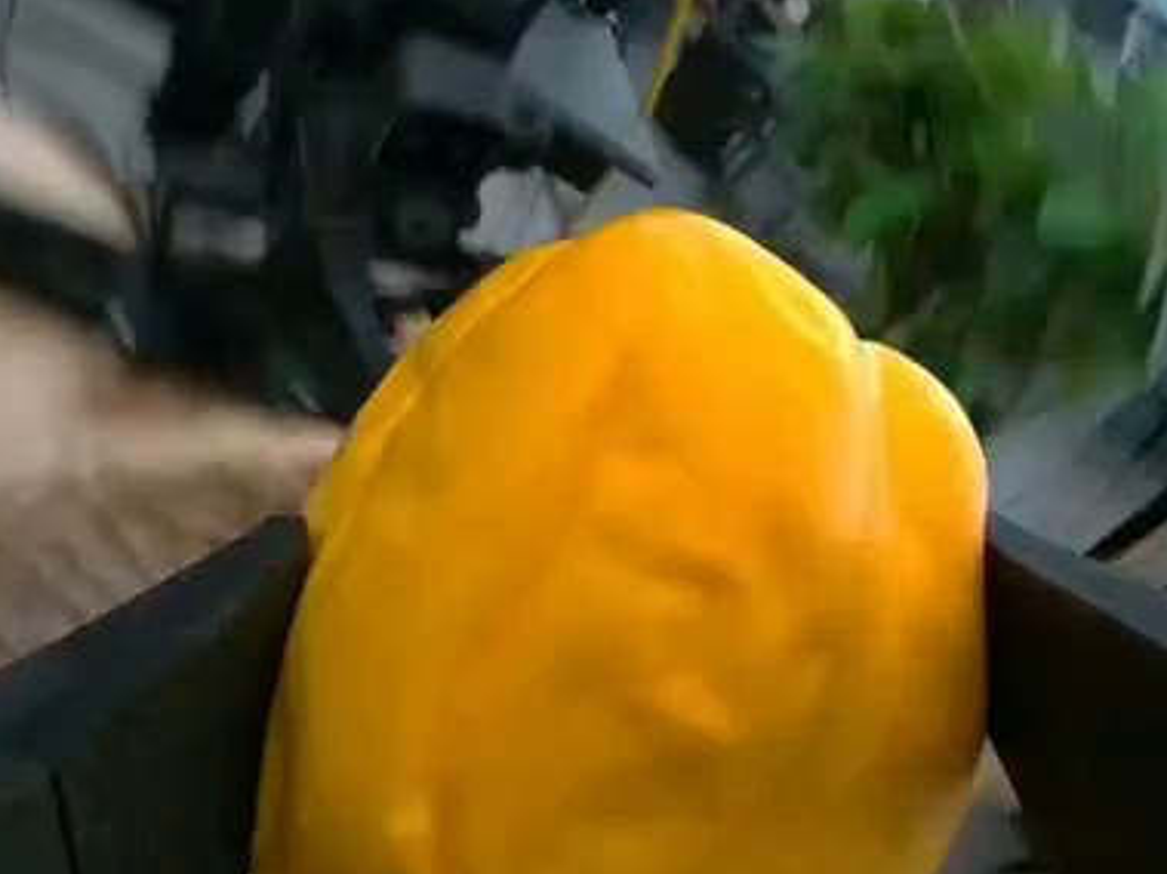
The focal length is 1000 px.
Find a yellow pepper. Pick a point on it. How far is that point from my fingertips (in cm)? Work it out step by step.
Where the fingertips would meet: at (644, 551), depth ≈ 10.9 cm
Yellow pepper: at (632, 577), depth ≈ 8.4 cm
Forward = object depth − fingertip depth = 8.4 − 10.9 = -2.5 cm
Right of the fingertips ≈ -0.3 cm
Down from the fingertips ≈ -0.2 cm
Straight-line distance = √(forward² + right² + down²) = √((-2.5)² + (-0.3)² + (-0.2)²) = 2.5 cm
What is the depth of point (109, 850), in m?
0.065
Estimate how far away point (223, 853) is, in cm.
8.2
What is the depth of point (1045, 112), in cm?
40.0
